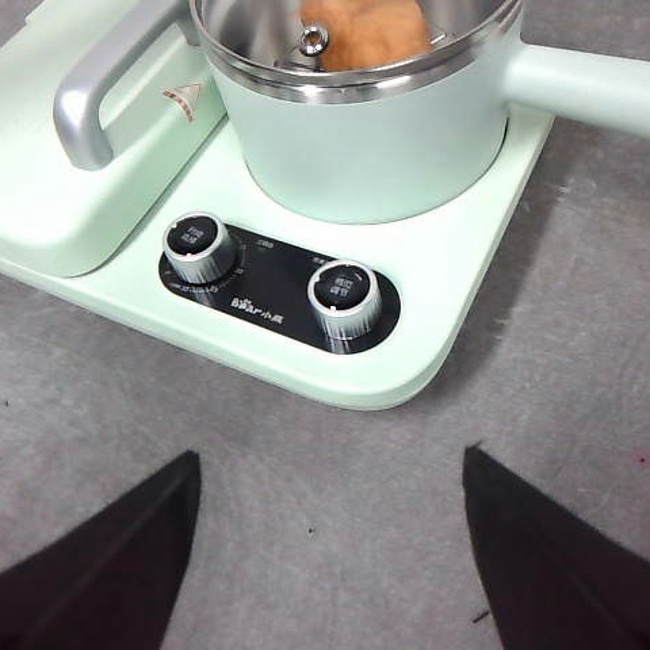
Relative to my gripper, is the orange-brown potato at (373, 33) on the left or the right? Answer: right
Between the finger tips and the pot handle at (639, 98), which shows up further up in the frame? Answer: the pot handle at (639, 98)
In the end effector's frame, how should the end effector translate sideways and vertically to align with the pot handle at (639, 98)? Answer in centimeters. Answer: 13.2 cm to the right, 6.7 cm up
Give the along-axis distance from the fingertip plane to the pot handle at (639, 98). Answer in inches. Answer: around 6.8 in
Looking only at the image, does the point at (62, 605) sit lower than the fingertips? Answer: yes
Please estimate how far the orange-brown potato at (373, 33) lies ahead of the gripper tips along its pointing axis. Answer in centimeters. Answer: around 20.6 cm
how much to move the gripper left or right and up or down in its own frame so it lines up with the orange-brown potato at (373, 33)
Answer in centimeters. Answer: 2.0 cm to the right, 9.4 cm up
